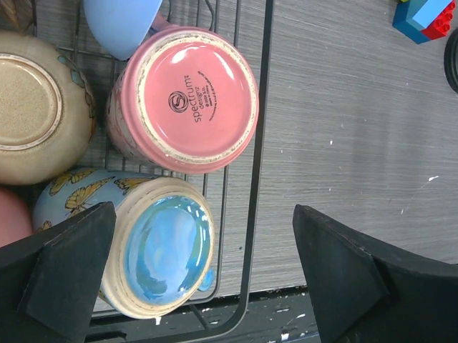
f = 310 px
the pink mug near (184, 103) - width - 8 centimetres.
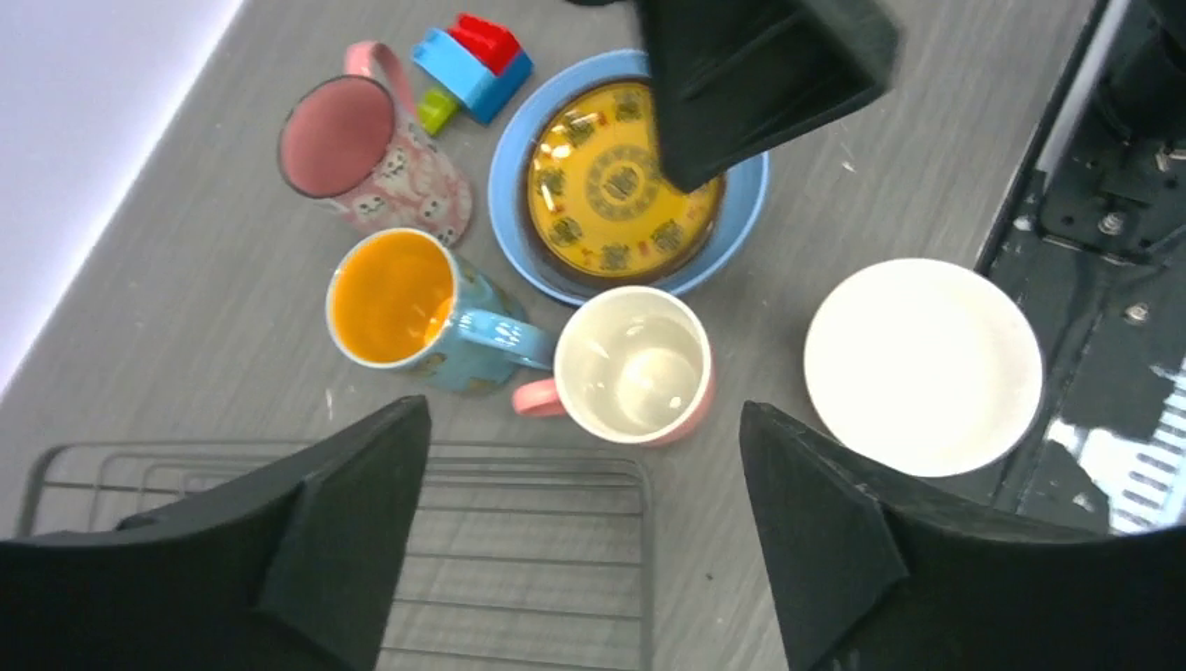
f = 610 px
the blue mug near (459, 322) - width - 7 centimetres.
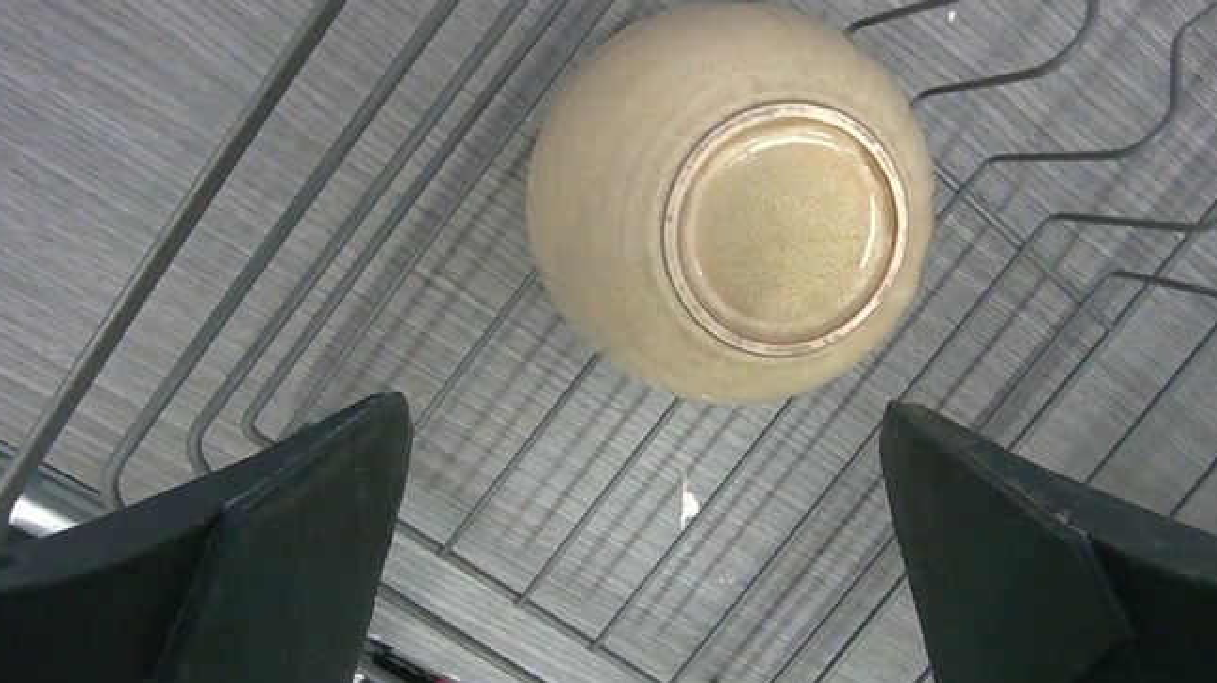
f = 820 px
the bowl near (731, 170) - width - 10 centimetres.
